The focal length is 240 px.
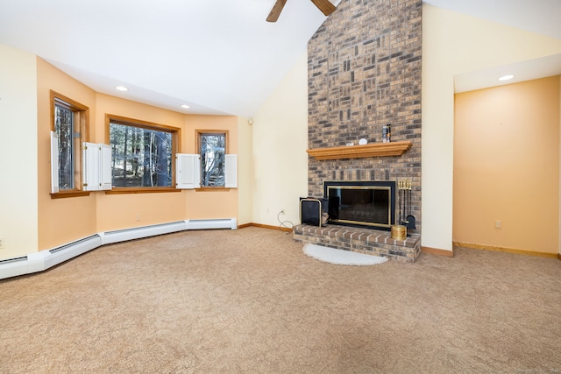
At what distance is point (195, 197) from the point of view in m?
5.08

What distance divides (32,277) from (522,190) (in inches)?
245

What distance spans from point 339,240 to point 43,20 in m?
4.34

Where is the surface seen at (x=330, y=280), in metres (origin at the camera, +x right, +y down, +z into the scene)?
(0.51, 0.97, 2.48)

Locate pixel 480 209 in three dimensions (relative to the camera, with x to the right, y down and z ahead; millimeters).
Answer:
(3046, 347, 3660)

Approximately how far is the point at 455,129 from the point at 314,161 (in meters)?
2.27

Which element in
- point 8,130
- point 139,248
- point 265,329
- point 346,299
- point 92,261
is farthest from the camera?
point 139,248

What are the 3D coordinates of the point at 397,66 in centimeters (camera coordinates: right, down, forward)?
(172, -177, 353)

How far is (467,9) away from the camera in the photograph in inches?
119

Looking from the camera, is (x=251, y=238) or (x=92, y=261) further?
(x=251, y=238)

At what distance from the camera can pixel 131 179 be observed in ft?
14.6

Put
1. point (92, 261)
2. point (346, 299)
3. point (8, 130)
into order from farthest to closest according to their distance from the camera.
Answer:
point (92, 261), point (8, 130), point (346, 299)

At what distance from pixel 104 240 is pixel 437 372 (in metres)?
4.49

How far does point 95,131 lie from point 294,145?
3346mm

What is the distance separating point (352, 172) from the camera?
397cm

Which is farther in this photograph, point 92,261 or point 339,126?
point 339,126

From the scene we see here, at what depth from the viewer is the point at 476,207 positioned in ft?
12.1

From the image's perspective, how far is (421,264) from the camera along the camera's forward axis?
2943mm

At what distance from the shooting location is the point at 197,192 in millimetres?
5086

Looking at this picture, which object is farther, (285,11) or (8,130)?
(285,11)

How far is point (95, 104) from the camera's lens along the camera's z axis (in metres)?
3.84

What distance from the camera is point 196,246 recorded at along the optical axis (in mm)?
3777

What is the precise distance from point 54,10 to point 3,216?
224 cm
